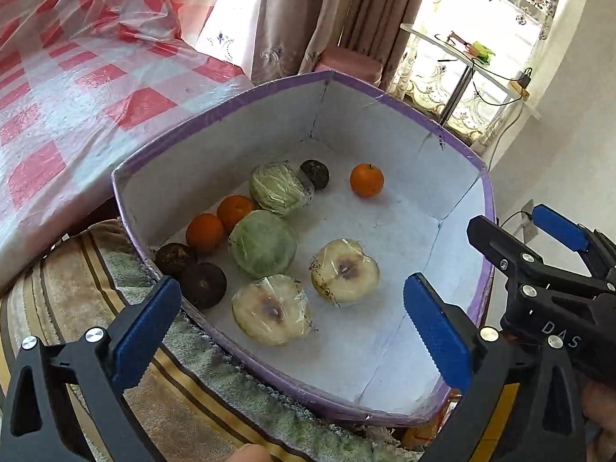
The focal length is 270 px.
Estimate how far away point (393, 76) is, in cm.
136.8
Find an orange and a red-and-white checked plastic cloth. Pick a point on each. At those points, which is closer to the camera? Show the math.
Orange: pixel (365, 179), depth ~ 32.7 cm
Red-and-white checked plastic cloth: pixel (107, 48), depth ~ 29.2 cm
Depths: 29.2 < 32.7
Closer to the camera: red-and-white checked plastic cloth
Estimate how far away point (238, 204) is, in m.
0.263
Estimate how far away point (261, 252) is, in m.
0.231
